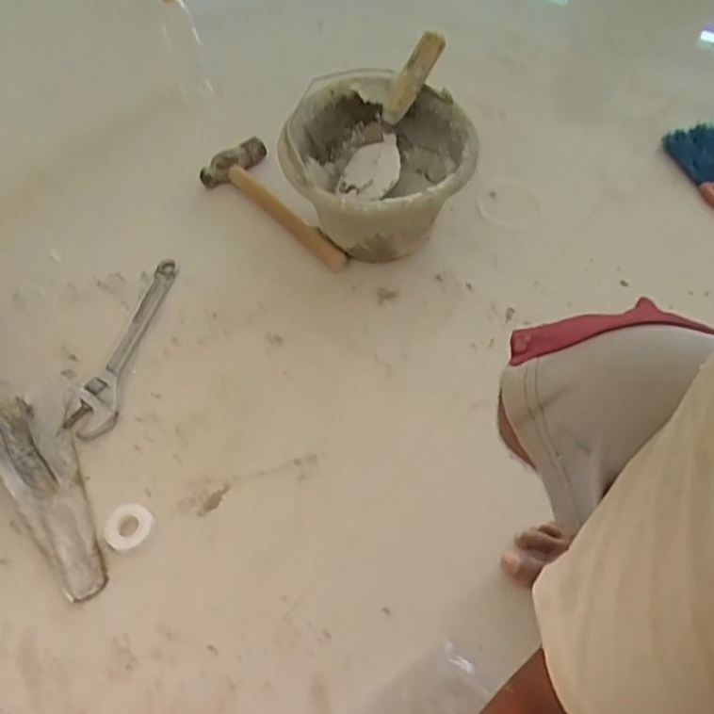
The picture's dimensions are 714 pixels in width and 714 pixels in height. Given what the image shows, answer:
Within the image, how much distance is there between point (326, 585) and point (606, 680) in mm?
448

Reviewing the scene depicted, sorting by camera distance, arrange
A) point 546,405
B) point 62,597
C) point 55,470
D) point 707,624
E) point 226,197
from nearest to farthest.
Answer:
point 707,624 < point 546,405 < point 62,597 < point 55,470 < point 226,197

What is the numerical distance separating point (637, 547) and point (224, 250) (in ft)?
2.52

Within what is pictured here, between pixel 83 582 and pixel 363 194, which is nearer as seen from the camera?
pixel 83 582

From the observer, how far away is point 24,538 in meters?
0.71

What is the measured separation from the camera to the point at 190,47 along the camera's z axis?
3.502 ft

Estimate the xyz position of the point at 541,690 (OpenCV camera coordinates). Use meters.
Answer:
(0.090, 0.164, 0.310)

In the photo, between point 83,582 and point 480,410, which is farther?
point 480,410

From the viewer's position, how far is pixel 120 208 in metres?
1.02

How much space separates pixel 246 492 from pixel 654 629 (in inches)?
21.58

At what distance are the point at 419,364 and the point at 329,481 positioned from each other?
0.642 ft

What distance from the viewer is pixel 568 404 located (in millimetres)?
313

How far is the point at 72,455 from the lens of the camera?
2.515ft

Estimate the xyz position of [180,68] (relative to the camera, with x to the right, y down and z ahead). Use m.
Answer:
(-0.306, -0.501, 1.095)

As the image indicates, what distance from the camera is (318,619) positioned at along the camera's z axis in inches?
26.05

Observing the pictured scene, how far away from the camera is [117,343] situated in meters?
0.85

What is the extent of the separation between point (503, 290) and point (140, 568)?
0.58 metres

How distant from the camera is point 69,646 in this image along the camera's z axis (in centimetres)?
65.7

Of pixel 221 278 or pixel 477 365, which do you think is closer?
pixel 477 365

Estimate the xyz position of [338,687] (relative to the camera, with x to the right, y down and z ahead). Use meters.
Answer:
(-0.018, 0.325, 0.622)

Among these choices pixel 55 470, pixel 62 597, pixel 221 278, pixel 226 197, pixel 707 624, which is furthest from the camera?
pixel 226 197

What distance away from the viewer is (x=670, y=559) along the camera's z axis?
247 millimetres

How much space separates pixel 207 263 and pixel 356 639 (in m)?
0.55
